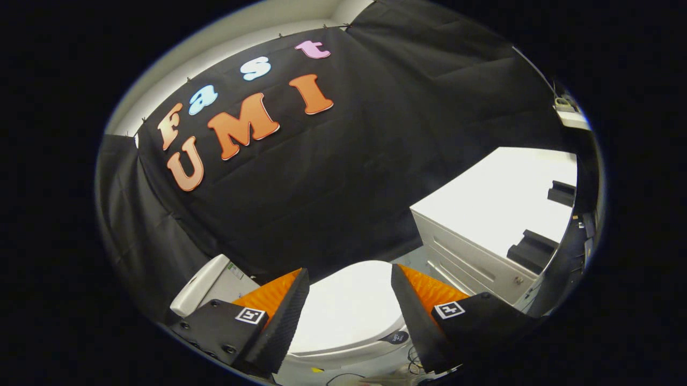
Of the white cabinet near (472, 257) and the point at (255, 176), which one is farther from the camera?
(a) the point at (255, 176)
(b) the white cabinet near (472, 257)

a

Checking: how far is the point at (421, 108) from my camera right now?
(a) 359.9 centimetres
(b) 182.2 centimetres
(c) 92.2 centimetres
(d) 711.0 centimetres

c

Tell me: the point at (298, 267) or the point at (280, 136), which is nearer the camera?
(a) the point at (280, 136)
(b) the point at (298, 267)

a

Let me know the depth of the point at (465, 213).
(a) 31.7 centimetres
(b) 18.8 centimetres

a

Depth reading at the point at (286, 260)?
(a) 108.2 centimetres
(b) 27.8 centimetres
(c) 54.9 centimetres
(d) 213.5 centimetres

a

